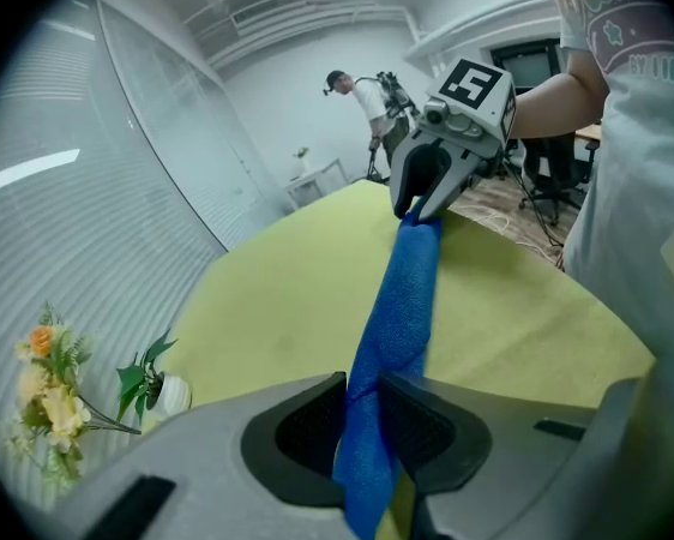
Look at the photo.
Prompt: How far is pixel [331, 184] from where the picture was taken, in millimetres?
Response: About 2383mm.

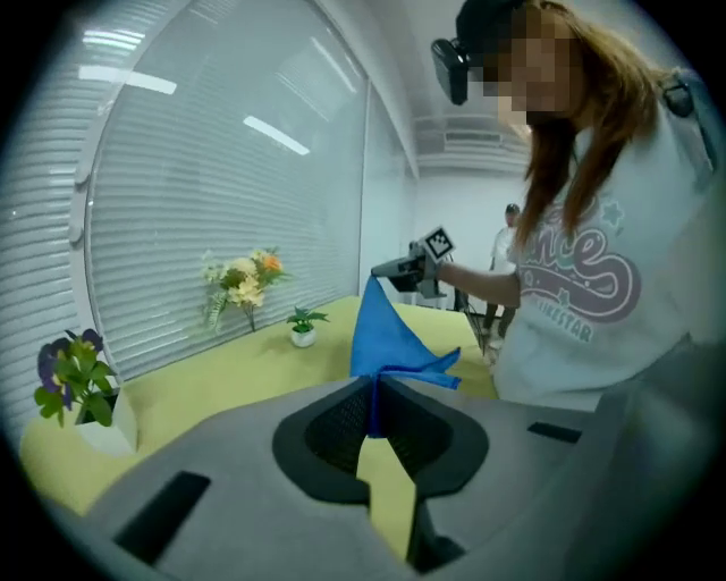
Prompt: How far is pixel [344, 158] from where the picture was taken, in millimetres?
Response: About 742mm.

